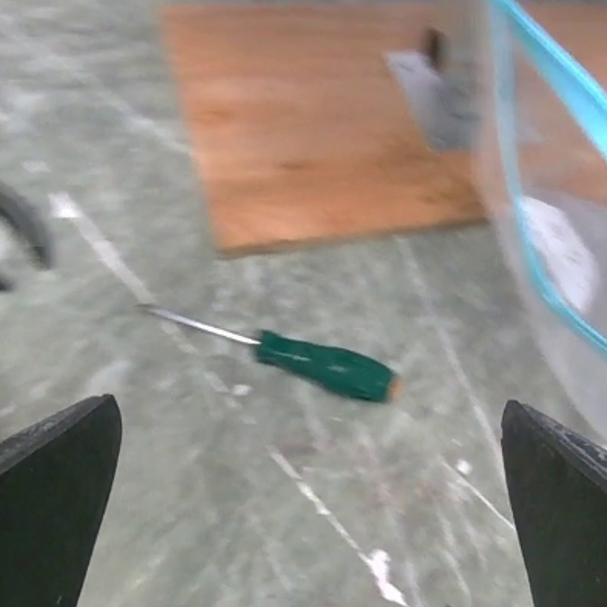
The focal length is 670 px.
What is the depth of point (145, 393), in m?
0.380
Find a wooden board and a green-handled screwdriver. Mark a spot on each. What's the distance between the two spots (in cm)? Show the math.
Wooden board: pixel (321, 170), depth ≈ 46.4 cm
Green-handled screwdriver: pixel (339, 370), depth ≈ 39.0 cm
Gap in the image plane ≈ 13.6 cm
Depth gap = 46.4 - 39.0 = 7.4 cm
Straight-line distance = sqrt(gap in the image plane^2 + depth gap^2) = sqrt(13.6^2 + 7.4^2) = 15.5 cm
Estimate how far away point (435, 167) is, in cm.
49.0
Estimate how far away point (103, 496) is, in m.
0.143
